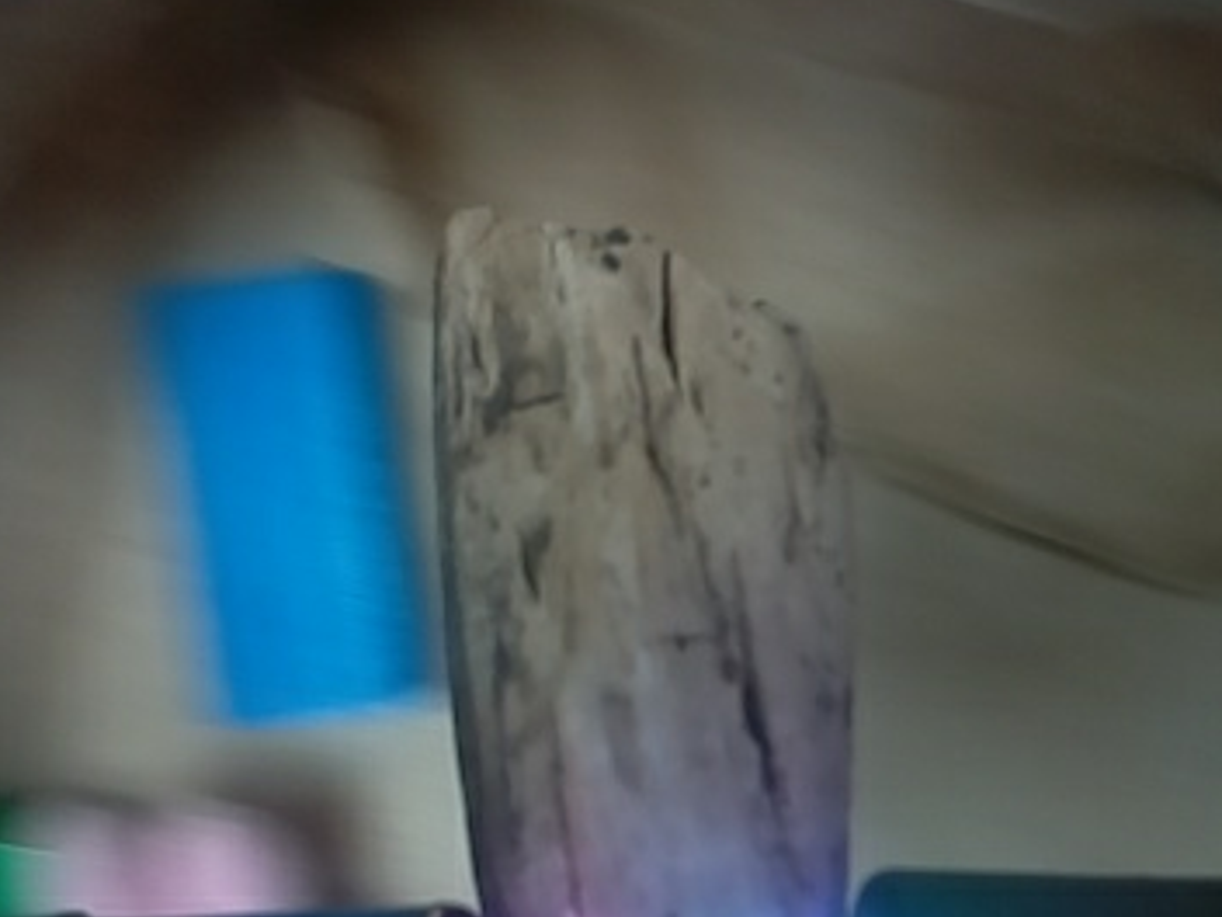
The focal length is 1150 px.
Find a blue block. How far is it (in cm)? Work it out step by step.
Pixel: (265, 362)
Edge pixels: (256, 280), (320, 713)
Span in the image = √((320 - 256)² + (713 - 280)²) = 438 px
Real span ≈ 5.8 cm
Distance = focal length · real span / span in the image = 1150 · 5.8 / 438 = 15.2 cm
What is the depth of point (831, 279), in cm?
15.7
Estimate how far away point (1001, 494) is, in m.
0.16
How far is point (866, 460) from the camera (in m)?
0.16
